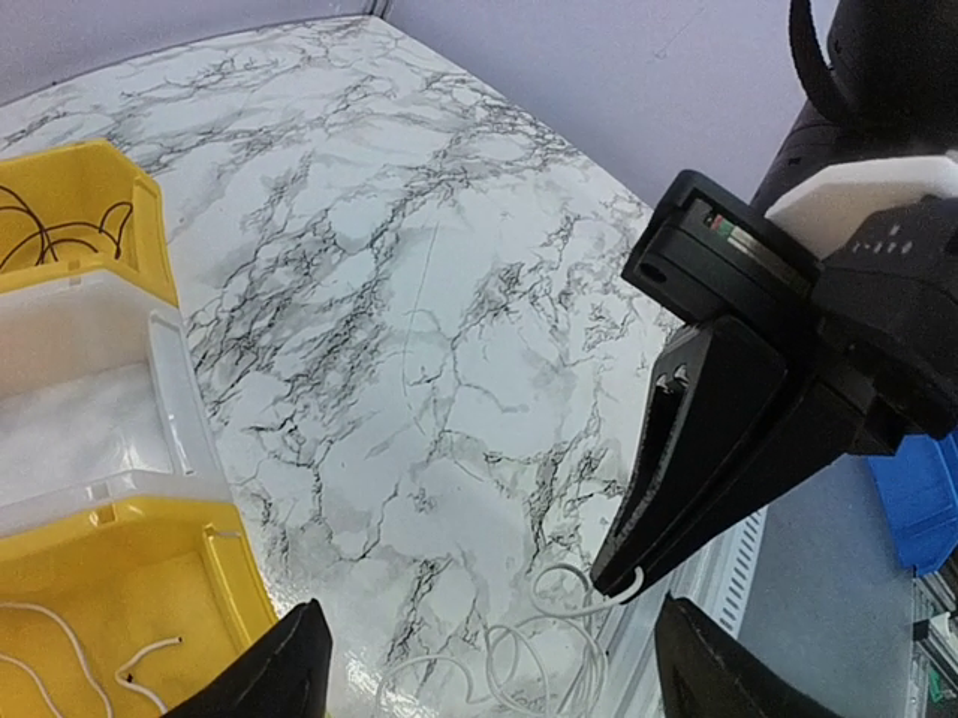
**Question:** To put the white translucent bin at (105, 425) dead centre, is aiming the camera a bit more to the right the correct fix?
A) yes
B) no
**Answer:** B

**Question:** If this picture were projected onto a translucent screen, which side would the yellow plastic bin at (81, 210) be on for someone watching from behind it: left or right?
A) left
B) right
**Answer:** B

